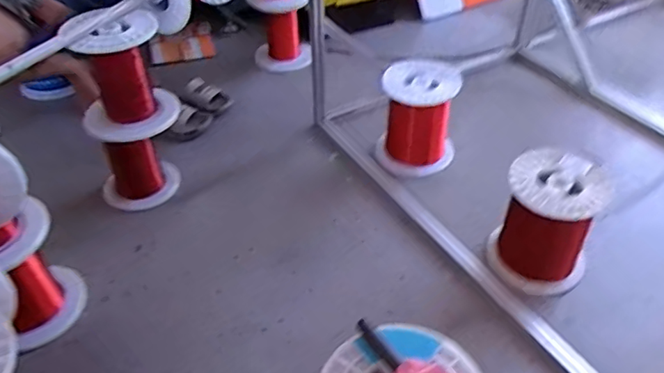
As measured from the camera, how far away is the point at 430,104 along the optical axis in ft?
4.417

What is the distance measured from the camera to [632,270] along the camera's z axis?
1.233 m

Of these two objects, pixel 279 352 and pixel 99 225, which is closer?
pixel 279 352

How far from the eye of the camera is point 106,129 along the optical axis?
1277 mm

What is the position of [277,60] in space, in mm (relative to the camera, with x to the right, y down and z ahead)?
(-188, -435, 1890)

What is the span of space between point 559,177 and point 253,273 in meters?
0.678

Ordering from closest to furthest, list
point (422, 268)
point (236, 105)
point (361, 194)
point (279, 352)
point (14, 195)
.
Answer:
point (14, 195) → point (279, 352) → point (422, 268) → point (361, 194) → point (236, 105)

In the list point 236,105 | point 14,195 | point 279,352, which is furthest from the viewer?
point 236,105

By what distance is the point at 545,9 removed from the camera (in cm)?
182.4

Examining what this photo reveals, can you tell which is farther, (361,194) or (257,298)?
(361,194)

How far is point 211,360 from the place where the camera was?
1091mm

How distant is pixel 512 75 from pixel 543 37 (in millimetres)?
186

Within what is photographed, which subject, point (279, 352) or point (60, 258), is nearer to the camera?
point (279, 352)

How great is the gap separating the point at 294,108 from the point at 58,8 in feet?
2.212

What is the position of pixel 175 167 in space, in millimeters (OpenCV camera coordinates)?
(-435, -53, 1529)

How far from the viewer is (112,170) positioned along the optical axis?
1.449 meters

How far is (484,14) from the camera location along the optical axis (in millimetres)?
2038

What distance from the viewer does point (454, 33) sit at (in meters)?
1.978

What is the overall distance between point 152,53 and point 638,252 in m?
1.729

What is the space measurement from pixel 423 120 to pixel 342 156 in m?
0.257

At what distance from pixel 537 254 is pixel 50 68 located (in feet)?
4.385

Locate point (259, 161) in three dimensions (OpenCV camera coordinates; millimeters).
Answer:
(-200, -70, 1508)

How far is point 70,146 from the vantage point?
1393mm
